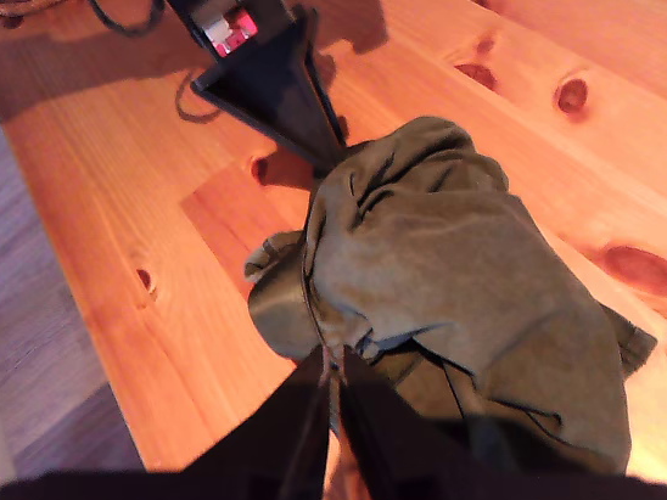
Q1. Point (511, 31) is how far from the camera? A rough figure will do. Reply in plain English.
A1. Maybe 35 centimeters.

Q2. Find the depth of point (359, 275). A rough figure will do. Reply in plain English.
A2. Roughly 22 centimeters from the viewpoint.

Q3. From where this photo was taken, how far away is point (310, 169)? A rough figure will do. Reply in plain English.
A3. Roughly 34 centimeters.

